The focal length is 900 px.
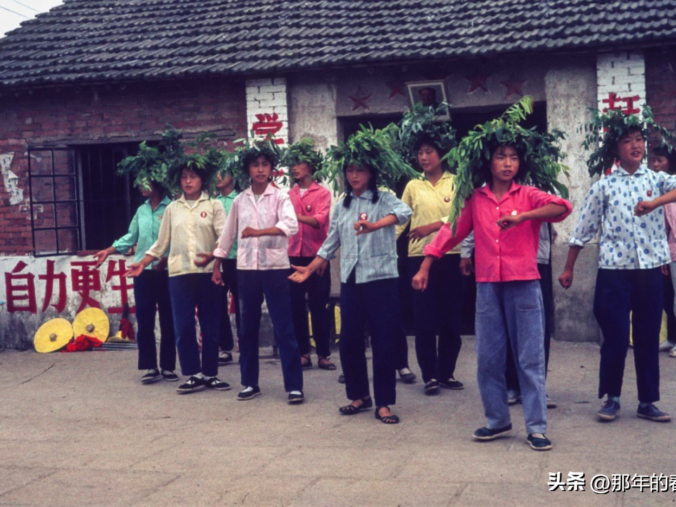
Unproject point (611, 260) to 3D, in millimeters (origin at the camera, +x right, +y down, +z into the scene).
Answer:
(1809, 43, 5967)

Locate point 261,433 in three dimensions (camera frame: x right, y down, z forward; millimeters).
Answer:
(-515, 1213, 6097)

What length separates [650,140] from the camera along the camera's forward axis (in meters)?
9.63

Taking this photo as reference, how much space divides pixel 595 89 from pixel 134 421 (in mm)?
6258

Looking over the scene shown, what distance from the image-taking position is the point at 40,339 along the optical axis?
11239 millimetres

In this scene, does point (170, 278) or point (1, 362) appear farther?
point (1, 362)

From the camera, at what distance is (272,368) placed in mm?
9011

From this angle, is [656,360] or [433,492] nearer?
[433,492]

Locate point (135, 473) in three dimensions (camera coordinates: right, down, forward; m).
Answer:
(-1.16, 1.26, 5.19)

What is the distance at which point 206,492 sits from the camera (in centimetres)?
475

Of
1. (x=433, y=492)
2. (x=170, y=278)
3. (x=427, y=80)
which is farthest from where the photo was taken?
(x=427, y=80)

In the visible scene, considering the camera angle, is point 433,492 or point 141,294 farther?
point 141,294

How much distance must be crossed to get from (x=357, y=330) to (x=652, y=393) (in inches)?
80.2

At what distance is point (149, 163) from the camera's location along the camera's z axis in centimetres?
835

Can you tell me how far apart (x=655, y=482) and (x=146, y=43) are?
29.8ft

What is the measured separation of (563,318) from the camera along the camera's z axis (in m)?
10.1

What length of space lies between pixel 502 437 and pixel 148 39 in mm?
8056

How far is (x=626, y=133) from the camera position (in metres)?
6.06

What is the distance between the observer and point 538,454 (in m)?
5.21

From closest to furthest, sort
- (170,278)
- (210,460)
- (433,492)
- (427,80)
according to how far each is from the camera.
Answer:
(433,492) → (210,460) → (170,278) → (427,80)

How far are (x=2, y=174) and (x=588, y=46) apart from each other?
743 centimetres

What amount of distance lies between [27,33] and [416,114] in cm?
733

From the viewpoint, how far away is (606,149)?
20.9 ft
